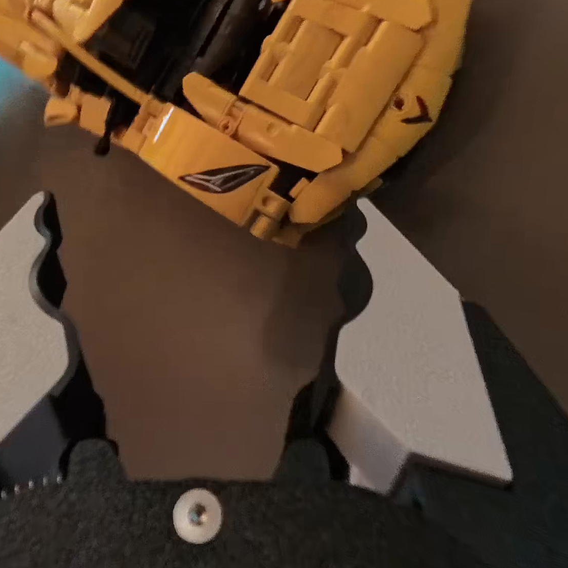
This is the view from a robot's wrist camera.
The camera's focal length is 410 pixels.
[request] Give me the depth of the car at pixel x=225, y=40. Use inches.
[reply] Depth: 5.4 inches.
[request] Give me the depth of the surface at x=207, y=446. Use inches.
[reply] Depth: 7.4 inches.
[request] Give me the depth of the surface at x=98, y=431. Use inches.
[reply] Depth: 8.3 inches.
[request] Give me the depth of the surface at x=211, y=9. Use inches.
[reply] Depth: 5.4 inches.
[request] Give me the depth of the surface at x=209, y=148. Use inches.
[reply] Depth: 5.4 inches.
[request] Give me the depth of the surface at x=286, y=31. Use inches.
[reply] Depth: 5.1 inches.
